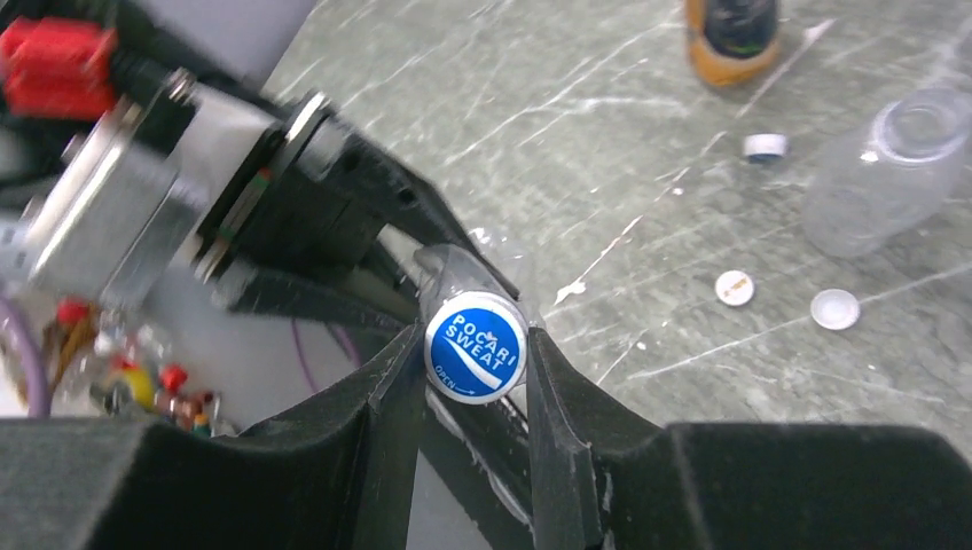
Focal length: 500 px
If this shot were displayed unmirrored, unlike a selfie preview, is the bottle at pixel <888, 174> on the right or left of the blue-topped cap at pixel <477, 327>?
right
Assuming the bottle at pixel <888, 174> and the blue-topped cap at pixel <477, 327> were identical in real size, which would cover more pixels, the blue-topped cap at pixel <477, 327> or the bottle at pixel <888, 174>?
the blue-topped cap
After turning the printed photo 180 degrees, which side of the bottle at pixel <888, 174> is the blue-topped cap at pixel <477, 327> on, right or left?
right
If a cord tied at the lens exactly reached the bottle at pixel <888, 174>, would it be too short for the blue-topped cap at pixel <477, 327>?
no
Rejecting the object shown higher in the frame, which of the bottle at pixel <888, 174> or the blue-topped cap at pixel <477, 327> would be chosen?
the blue-topped cap
